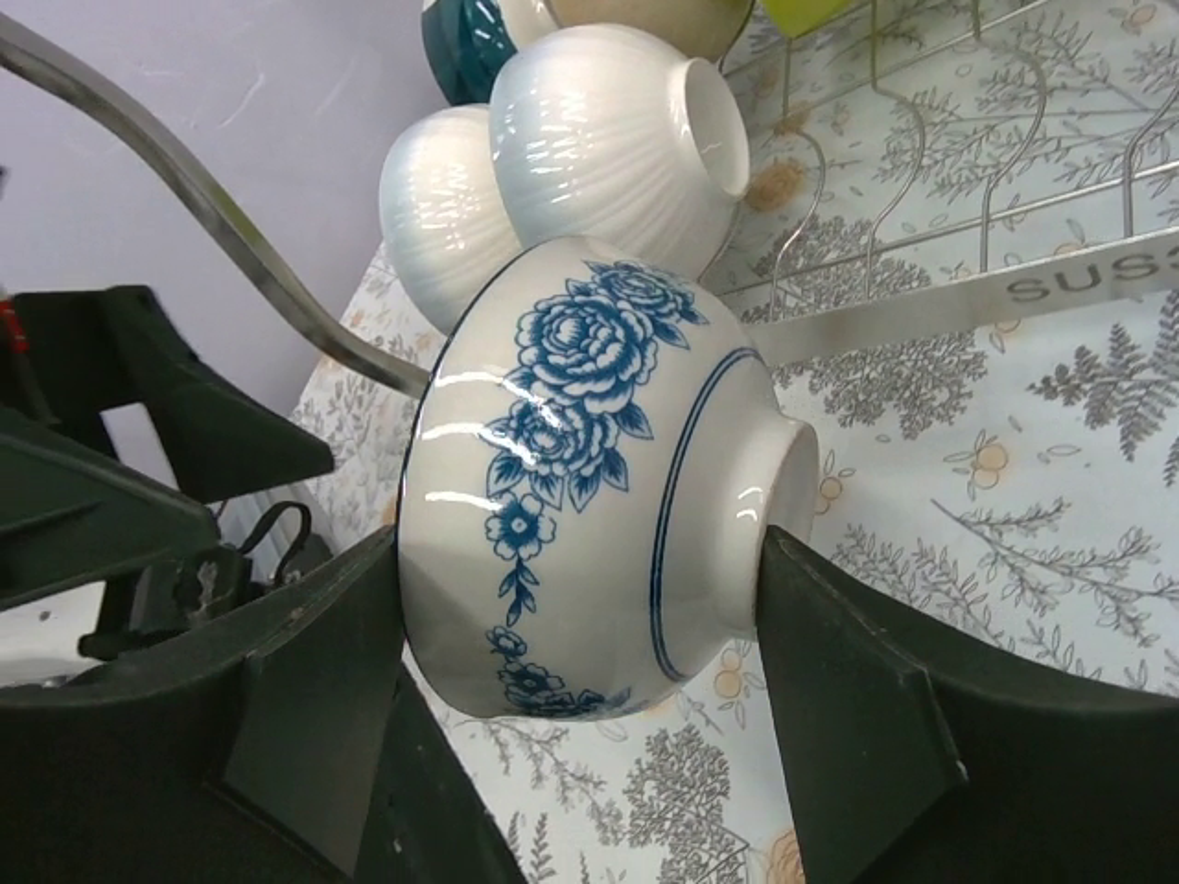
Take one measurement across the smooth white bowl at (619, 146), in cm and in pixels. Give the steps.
Real span ~ 10.0 cm
Edge pixels: (490, 120), (749, 169)
Span in the image = sqrt((749 - 490)**2 + (169 - 120)**2) = 264 px
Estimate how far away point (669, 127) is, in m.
0.253
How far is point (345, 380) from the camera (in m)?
0.645
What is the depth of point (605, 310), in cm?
13.0
